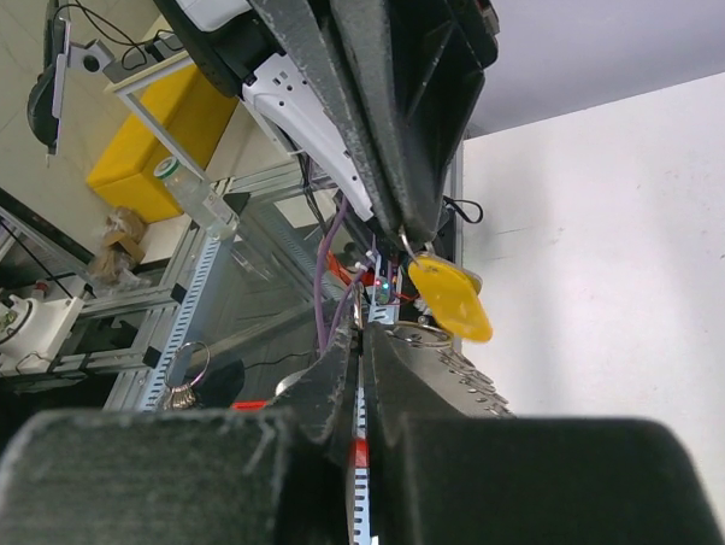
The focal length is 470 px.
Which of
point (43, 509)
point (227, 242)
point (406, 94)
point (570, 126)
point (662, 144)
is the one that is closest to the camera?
point (43, 509)

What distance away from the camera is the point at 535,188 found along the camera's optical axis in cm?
62.6

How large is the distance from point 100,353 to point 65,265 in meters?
1.840

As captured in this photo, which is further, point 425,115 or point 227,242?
point 227,242

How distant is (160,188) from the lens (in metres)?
2.394

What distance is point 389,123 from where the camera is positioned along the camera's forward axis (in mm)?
136

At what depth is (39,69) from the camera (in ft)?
7.390

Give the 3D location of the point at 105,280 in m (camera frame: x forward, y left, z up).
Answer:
(2.340, 1.286, -0.039)

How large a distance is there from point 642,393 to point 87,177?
2.690 m

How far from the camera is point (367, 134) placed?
0.140 metres

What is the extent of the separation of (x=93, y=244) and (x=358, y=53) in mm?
2713

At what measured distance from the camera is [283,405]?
77 mm

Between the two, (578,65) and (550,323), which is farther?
(578,65)

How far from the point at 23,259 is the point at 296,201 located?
1981 millimetres

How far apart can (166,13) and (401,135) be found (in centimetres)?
41.7

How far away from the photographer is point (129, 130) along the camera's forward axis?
255.7 cm

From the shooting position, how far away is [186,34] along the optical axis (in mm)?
452

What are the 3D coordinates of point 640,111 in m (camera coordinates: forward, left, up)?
(0.627, -0.377, 0.218)

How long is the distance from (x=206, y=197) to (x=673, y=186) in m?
0.699

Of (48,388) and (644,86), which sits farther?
(48,388)

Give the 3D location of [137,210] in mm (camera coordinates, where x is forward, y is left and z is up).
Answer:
(2540, 1219, 336)

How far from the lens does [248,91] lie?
0.484m

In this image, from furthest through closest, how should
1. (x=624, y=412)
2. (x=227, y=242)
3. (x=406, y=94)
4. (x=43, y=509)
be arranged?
(x=227, y=242) > (x=624, y=412) > (x=406, y=94) > (x=43, y=509)
